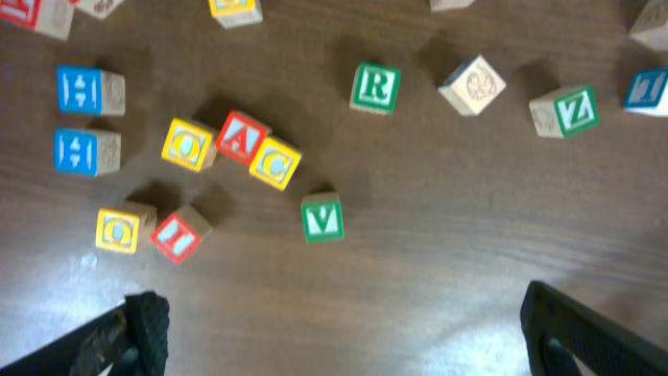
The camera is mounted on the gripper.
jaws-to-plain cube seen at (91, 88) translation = Left: 6.8 inches, up: 1.2 inches, forward: 6.8 inches.
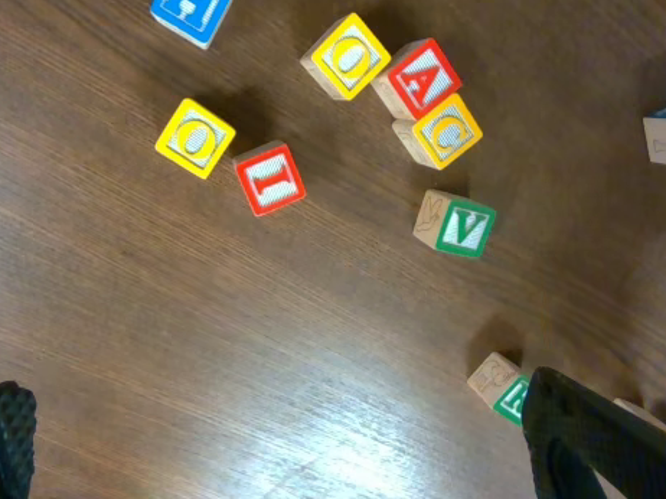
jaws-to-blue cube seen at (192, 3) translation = Left: 1.3 inches, up: 3.0 inches, forward: 6.8 inches.
